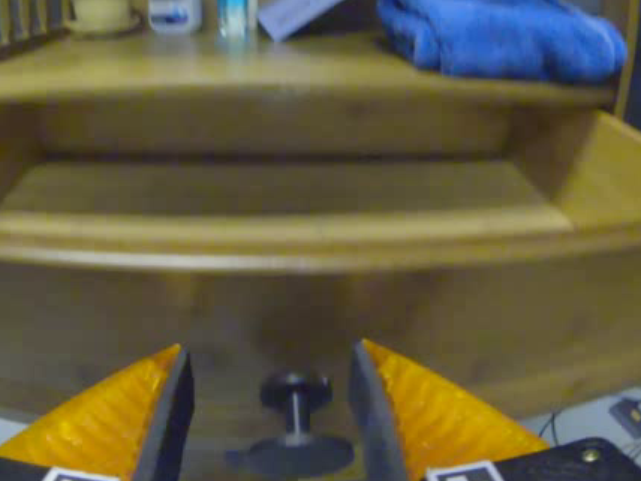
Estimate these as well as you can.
depth from camera for the folded blue towel at <502, 33>
Answer in meters. Use a full sentence. -> From where the picture was taken, the folded blue towel at <502, 33> is about 0.288 metres away.
Given the point at <87, 448> and the countertop at <202, 68>, return the one farther from the camera. Use a full sentence. -> Of the point at <87, 448> and the countertop at <202, 68>, the camera is farther from the countertop at <202, 68>.
what is distance of the point at <306, 225> to the camera
Answer in meters. Use a full sentence. -> The picture puts the point at <306, 225> at a depth of 0.357 metres.
how far away is the folded blue towel at <502, 33> from the drawer at <262, 270>
Answer in meters. Use a full sentence. -> Measured in 3D, the distance from the drawer at <262, 270> to the folded blue towel at <502, 33> is 0.264 metres.
distance from camera to the point at <208, 54> (meters)? Use a full sentence. -> In camera coordinates, the point at <208, 54> has a depth of 0.372 metres.
The drawer at <262, 270>: more than 0.059 metres from the lens or not? (yes/no) -> Yes.
Looking at this photo, what's the depth of the small cup at <101, 6> (meters)? Use a full sentence. -> The distance from the camera to the small cup at <101, 6> is 0.445 metres.
